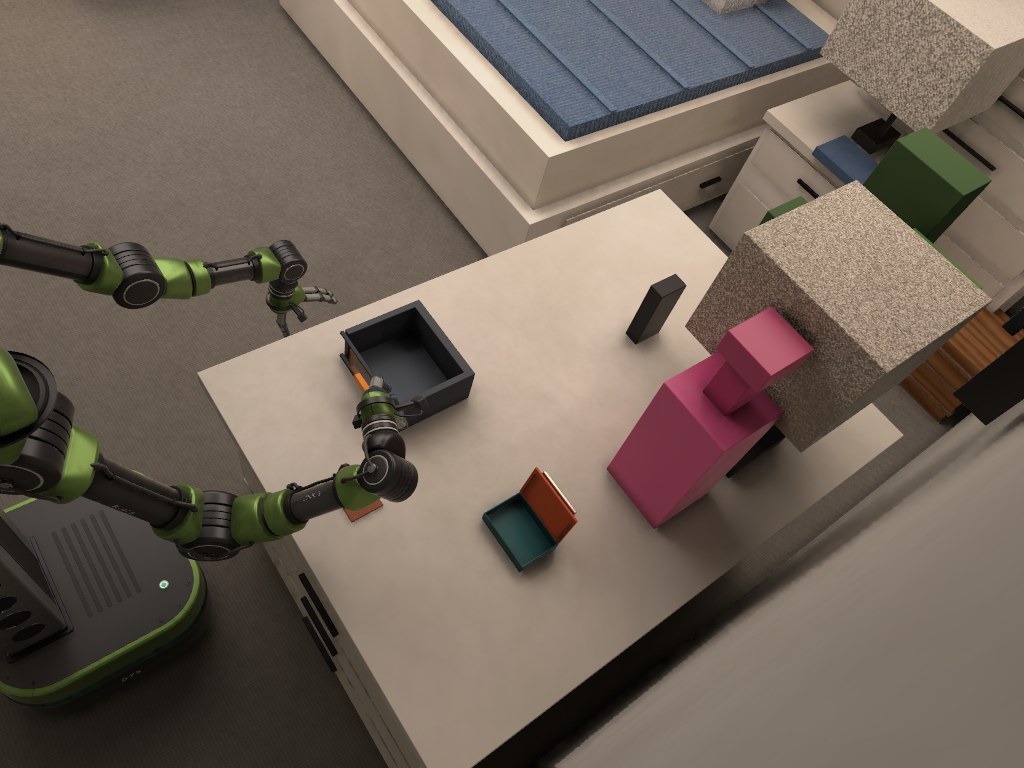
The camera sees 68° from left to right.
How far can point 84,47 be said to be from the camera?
3.169 m

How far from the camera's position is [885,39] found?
7.901 feet

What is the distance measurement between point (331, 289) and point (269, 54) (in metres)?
1.366

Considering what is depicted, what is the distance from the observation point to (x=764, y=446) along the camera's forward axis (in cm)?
168.0

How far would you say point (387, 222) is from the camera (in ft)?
9.751

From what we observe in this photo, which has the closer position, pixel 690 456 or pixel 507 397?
pixel 690 456

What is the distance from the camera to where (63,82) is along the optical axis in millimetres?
3034

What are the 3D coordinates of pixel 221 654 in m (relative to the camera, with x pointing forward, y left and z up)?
(2.008, 0.768, -0.715)

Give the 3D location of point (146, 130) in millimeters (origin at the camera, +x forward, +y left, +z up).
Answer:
(2982, 1434, 995)

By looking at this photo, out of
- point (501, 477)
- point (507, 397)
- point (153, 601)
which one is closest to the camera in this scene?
point (501, 477)

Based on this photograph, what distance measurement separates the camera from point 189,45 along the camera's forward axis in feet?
10.853

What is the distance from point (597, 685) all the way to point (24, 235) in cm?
177.0

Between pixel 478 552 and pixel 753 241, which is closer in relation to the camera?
pixel 753 241

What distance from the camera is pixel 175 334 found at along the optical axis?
2508 millimetres

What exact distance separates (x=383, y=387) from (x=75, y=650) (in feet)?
3.322

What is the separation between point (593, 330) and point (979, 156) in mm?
1869

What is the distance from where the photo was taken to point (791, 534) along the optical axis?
8.410 ft

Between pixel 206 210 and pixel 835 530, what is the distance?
2.382 meters

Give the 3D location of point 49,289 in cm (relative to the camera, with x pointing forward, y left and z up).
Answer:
(250.6, 152.5, 31.2)

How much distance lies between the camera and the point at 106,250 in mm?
1412

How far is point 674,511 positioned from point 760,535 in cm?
22.0

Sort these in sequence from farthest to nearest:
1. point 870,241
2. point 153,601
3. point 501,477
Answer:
point 153,601
point 501,477
point 870,241
